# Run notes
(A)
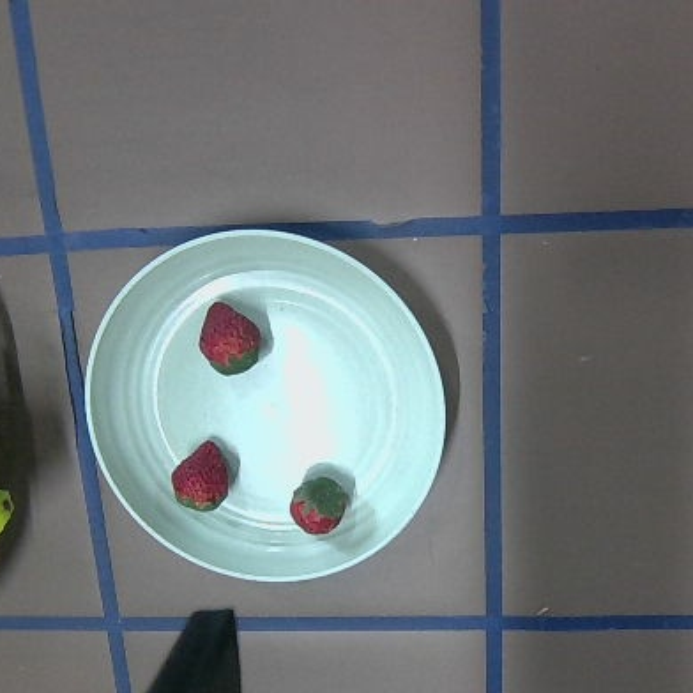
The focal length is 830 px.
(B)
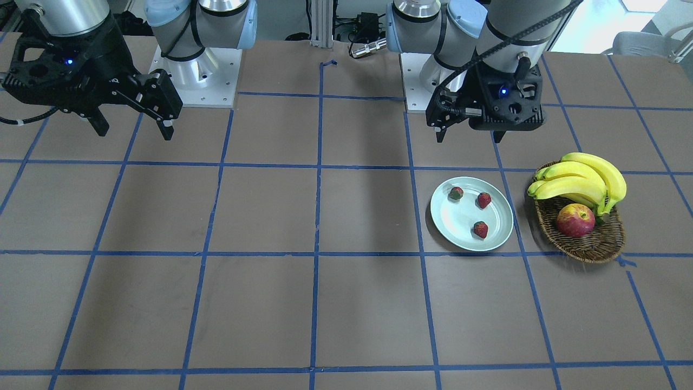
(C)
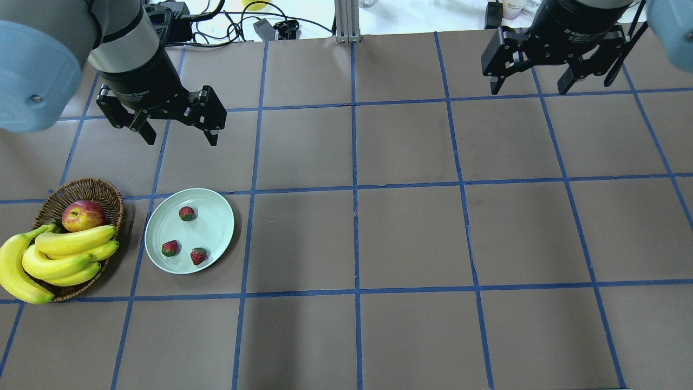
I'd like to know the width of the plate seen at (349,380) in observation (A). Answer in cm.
Roughly 19.7 cm.
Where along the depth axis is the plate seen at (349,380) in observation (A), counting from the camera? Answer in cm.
Roughly 46.0 cm.
